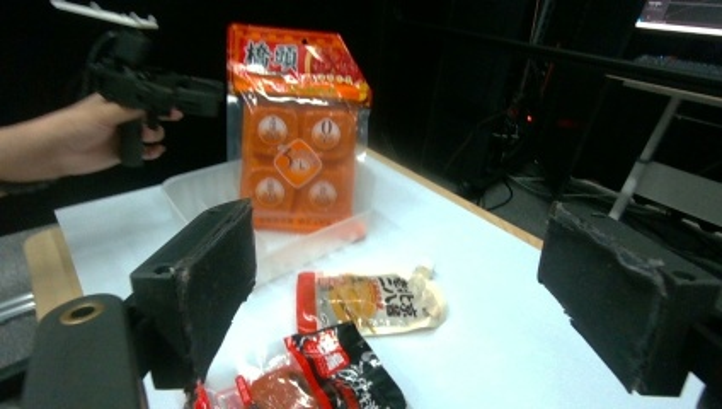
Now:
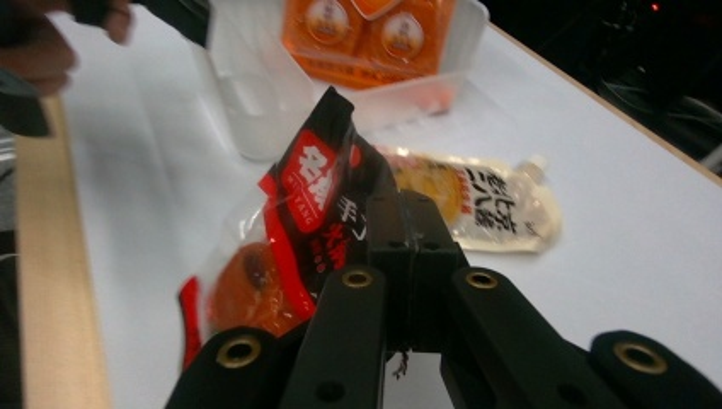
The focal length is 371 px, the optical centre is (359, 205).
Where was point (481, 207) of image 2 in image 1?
[390, 303]
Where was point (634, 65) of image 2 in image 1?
[531, 160]
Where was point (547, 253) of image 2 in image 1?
[440, 326]
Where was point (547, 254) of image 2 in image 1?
[440, 327]
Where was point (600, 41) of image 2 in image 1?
[496, 148]
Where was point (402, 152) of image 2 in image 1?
[334, 274]
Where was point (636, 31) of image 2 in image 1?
[521, 136]
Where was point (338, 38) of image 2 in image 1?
[278, 202]
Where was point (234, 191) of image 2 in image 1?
hidden
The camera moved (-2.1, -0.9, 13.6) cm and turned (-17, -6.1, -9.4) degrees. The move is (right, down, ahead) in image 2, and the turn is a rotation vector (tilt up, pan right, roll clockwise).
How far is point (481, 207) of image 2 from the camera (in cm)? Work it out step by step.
In image 1: (390, 303)
Lens distortion: small
Corrected for the turn = (390, 303) rotated by (17, 6.1, 9.4) degrees = (421, 198)
Shift in x = 421 - 481 = -60 px
Pixels from centre = 421 - 359 = 62 px
Depth = (focal length · move right - pixels from centre · move ahead) / shift = (371 · (-2.1) - 62 · 13.6) / (-60) = (-779.1 - 843.2) / (-60) = -1622.3 / (-60) = 27.0 cm
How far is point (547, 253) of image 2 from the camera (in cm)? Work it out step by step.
In image 1: (440, 326)
Lens distortion: small
Corrected for the turn = (440, 326) rotated by (17, 6.1, 9.4) degrees = (465, 228)
Shift in x = 465 - 547 = -82 px
Pixels from centre = 465 - 359 = 106 px
Depth = (focal length · move right - pixels from centre · move ahead) / shift = (371 · (-2.1) - 106 · 13.6) / (-82) = (-779.1 - 1441.6) / (-82) = -2220.7 / (-82) = 27.1 cm
